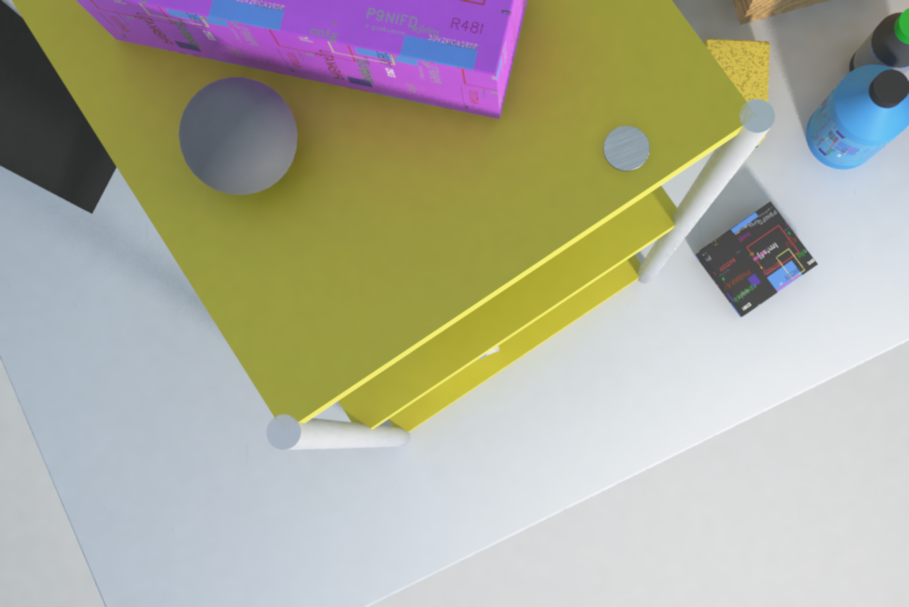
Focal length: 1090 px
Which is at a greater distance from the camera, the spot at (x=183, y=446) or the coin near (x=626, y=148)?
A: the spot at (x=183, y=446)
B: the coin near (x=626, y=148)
A

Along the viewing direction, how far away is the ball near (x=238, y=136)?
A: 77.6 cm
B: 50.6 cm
B

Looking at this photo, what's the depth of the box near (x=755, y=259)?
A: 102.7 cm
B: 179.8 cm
A

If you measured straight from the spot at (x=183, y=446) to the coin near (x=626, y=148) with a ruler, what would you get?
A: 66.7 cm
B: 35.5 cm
A

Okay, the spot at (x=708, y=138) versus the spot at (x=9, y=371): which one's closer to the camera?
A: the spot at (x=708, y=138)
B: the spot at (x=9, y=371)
A

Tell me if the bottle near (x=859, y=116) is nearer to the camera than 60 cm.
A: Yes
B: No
B

